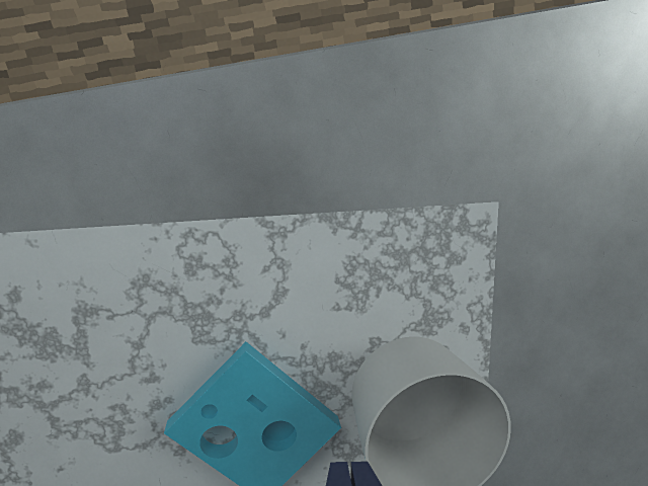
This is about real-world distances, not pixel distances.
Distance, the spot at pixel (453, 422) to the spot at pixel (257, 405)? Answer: about 18cm
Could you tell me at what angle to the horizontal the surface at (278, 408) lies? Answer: about 0°
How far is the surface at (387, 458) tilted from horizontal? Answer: about 85°
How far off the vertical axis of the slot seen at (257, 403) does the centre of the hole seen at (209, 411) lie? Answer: about 4cm
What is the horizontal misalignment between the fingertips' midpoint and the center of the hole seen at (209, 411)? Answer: about 14cm
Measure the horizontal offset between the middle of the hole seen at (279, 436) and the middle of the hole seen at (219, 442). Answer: about 5cm
